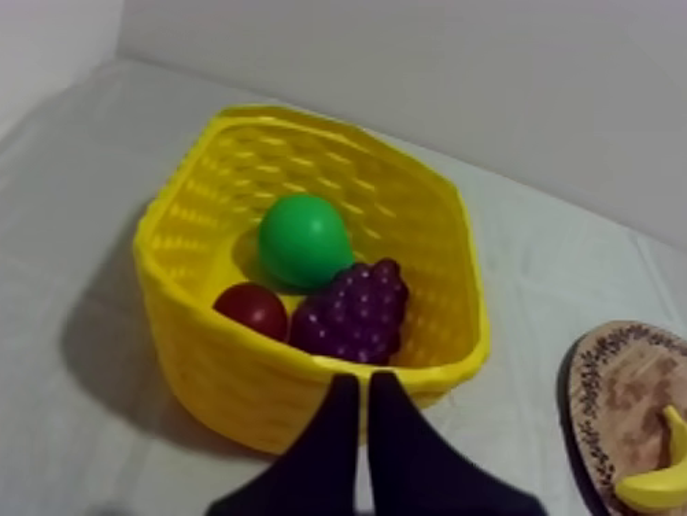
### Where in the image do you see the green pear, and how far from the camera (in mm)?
(303,242), 359 mm

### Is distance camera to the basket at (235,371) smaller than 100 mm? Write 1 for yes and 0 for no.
0

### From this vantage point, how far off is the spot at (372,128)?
In camera coordinates, the spot at (372,128) has a depth of 661 mm.

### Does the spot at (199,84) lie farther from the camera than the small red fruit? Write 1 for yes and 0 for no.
1

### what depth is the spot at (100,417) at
The camera is separated from the spot at (100,417) by 278 mm.

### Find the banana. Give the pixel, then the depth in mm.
(686,474), 301 mm

